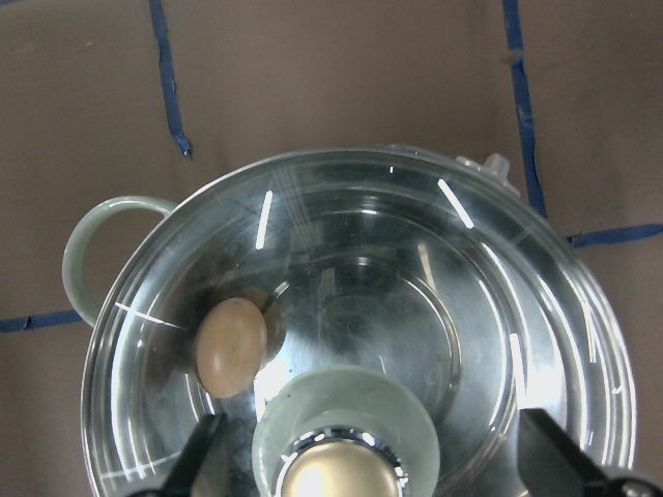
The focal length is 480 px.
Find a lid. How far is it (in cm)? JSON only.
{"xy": [392, 261], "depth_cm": 29.5}
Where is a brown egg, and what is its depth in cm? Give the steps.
Pixel: (231, 339)
Edges: (230, 298), (230, 396)
Size in pixels = 396 - 298 = 98 px
Physical size ~ 5.6 cm
Distance = focal length * physical size / size in pixels = 480 * 5.6 / 98 = 27.4 cm
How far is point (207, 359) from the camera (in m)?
0.272
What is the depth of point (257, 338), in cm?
28.4
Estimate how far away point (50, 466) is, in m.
0.368
